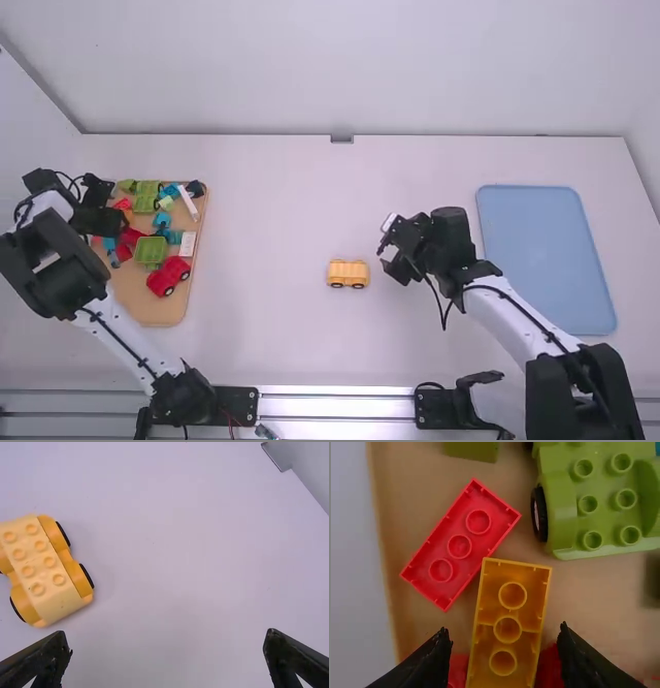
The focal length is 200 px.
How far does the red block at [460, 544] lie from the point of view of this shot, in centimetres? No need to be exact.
11 centimetres
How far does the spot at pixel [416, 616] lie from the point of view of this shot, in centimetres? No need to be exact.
12 centimetres
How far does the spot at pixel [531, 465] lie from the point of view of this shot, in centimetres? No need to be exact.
11 centimetres
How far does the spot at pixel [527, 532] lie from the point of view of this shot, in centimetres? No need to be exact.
11 centimetres
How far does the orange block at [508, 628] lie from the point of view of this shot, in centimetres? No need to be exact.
10 centimetres
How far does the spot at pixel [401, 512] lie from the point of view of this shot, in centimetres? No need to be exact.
12 centimetres
